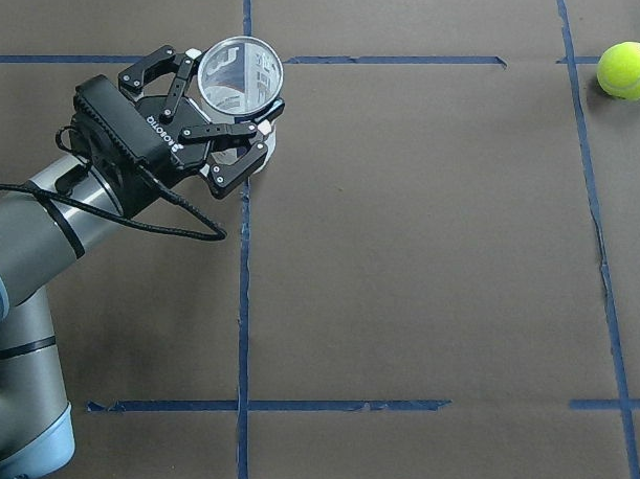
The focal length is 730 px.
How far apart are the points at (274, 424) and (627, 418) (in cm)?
36.5
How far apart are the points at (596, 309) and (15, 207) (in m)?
0.612
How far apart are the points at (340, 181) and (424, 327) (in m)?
0.185
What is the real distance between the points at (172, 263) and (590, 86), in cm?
54.2
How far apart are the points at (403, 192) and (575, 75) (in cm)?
26.6
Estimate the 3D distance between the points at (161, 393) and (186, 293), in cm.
10.6
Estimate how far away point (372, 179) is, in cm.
84.6
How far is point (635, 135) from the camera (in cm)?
86.2
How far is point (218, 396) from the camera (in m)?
0.759
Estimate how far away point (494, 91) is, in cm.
88.8
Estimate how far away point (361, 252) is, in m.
0.815
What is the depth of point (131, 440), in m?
0.742
